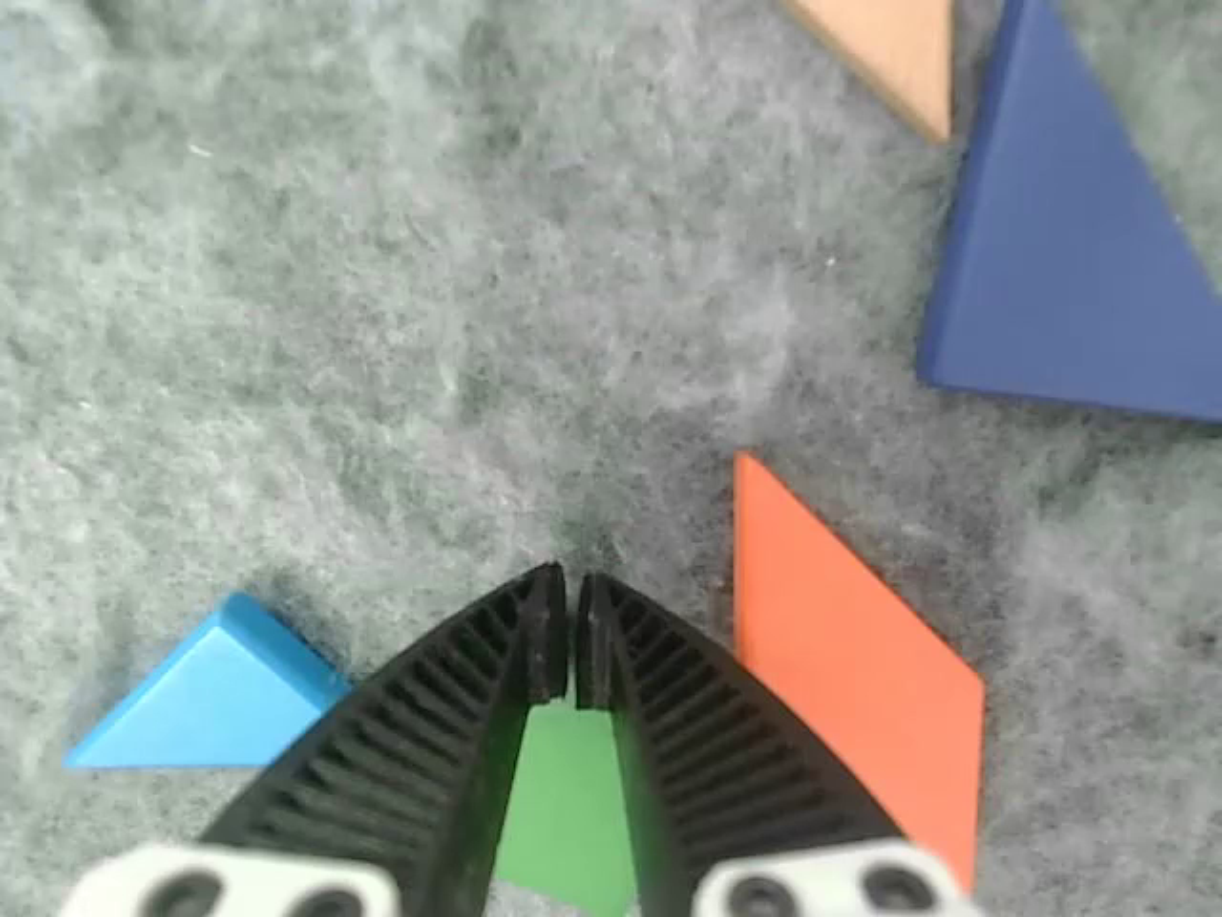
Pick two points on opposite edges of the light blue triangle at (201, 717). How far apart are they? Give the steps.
Real span ≈ 1.9 cm
Edges: (155, 669), (249, 767)
Span in pixels = √((249 − 155)² + (767 − 669)²) = 136 px
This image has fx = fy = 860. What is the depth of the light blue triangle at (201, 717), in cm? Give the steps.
Depth = focal length × real span / span in pixels = 860 × 1.9 / 136 = 12.0 cm
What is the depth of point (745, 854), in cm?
7.9
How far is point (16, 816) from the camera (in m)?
0.137
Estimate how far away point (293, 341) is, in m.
0.117
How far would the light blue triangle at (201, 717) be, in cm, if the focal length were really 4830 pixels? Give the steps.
Depth = focal length × real span / span in pixels = 4830 × 1.9 / 136 = 67.5 cm
